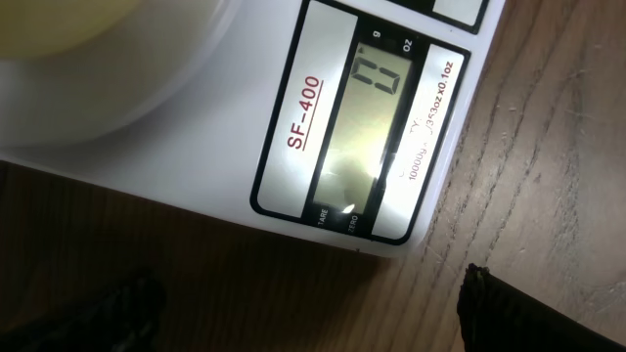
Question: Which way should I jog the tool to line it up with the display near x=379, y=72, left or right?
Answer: right

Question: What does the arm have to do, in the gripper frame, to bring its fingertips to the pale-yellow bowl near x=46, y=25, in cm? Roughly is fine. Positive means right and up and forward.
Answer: -6, 7, 1

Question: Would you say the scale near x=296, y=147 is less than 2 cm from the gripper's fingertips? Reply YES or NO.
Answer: NO

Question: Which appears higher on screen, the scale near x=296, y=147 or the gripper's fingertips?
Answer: the scale near x=296, y=147

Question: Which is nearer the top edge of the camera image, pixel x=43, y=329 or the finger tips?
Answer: the finger tips

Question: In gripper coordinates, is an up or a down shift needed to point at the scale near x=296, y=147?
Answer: up

